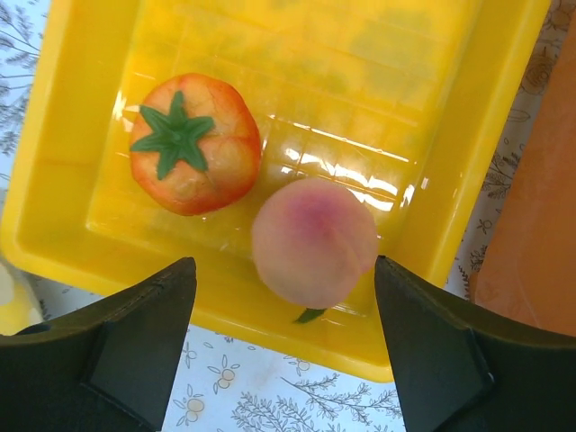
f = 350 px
Relative to the camera, the surface at (x=192, y=106) sits at a depth of 182 millimeters.
From where the picture was taken, the surface at (x=50, y=226) is about 220 millimeters away.
From the camera's viewpoint, the farther of the surface at (x=204, y=204) and the surface at (x=261, y=141) is the surface at (x=261, y=141).
The depth gap between the surface at (x=484, y=120) and the farther surface at (x=212, y=373) is 86 millimeters.
In this image, the depth of the surface at (x=302, y=43) is roughly 239 millimeters.
